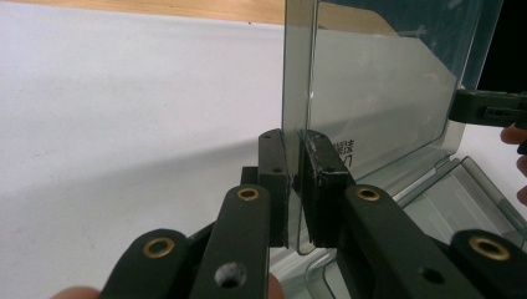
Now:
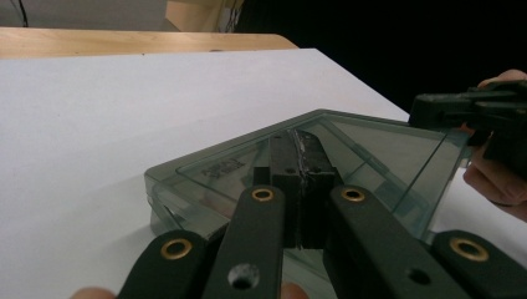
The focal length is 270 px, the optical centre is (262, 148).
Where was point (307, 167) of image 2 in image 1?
on the gripper
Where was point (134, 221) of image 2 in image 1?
hidden
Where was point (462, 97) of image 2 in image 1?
moved
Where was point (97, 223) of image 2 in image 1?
hidden
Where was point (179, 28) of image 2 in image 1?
out of view
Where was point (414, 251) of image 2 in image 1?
on the gripper
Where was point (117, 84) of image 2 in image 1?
[224, 64]
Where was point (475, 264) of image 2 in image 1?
on the gripper
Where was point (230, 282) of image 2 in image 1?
on the gripper
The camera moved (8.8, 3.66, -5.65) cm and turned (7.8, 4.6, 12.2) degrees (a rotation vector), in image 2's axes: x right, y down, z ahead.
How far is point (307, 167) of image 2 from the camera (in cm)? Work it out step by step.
Match in image 1: it moves with the camera, so can't triangulate
Depth by eye ≈ 8.5 cm
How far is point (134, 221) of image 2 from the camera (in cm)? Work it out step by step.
Match in image 1: hidden, so can't triangulate
Depth by eye ≈ 17.4 cm
